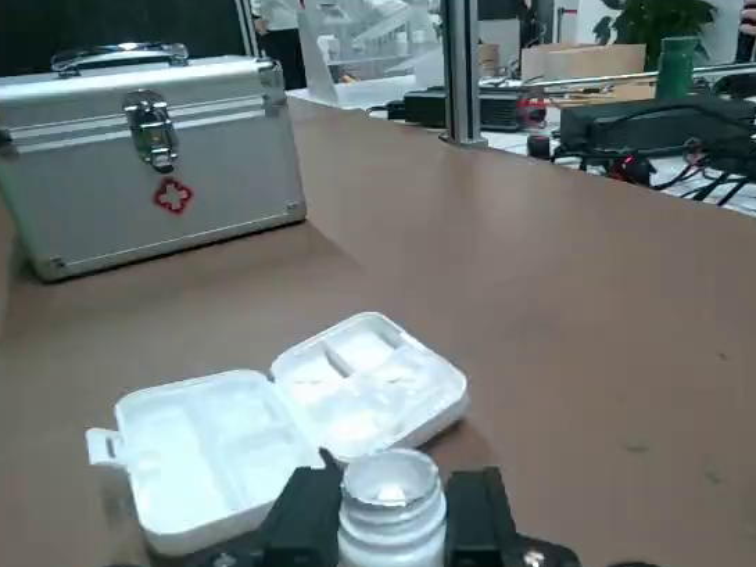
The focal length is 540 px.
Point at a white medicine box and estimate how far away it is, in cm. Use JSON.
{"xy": [210, 448], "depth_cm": 24.9}
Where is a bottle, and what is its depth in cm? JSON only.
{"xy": [391, 534], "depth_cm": 12.0}
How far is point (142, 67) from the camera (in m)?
0.47
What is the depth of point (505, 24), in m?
5.88
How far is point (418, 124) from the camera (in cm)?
102.6
